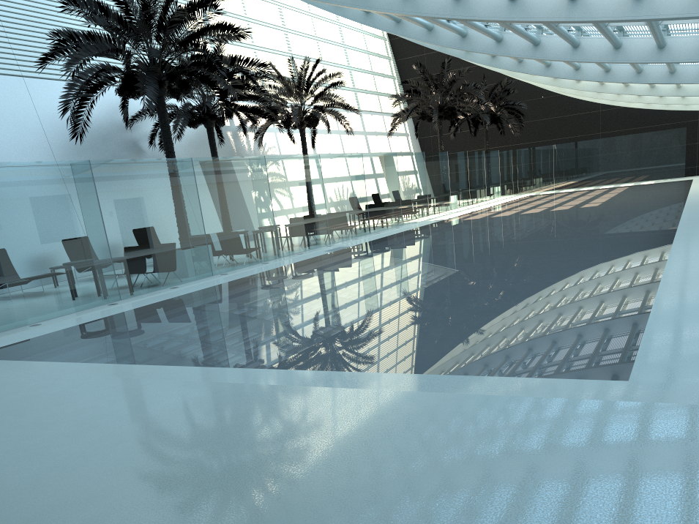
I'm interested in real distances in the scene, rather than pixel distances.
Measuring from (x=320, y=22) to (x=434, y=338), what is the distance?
109 feet

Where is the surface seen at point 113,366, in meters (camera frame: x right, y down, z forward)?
(-2.73, 1.19, 7.32)

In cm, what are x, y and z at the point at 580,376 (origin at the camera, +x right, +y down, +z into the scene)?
(186, 91, 504)

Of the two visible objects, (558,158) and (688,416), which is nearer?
(688,416)

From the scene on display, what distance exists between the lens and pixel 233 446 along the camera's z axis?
4.27m

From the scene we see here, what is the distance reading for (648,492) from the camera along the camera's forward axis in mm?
3006

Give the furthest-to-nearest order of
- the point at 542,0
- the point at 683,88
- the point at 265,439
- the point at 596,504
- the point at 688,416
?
the point at 683,88 → the point at 542,0 → the point at 265,439 → the point at 688,416 → the point at 596,504

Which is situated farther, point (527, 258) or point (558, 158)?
point (558, 158)

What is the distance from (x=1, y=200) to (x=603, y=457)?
1049 cm

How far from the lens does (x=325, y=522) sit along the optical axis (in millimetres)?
3069

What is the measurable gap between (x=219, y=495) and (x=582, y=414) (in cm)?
241

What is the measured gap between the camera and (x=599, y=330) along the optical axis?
6413 mm

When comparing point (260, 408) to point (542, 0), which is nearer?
point (260, 408)

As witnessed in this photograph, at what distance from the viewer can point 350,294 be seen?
10.5m

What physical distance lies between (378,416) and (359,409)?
0.25 m

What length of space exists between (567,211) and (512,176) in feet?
57.8

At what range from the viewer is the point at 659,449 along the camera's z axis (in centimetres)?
347

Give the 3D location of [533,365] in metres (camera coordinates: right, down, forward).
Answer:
(1.60, 0.89, 5.49)

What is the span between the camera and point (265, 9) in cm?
3250

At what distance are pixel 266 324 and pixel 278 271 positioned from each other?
623cm

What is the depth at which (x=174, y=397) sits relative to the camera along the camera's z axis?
18.5 ft

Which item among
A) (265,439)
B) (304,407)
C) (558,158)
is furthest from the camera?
(558,158)

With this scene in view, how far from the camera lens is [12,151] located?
18653 millimetres
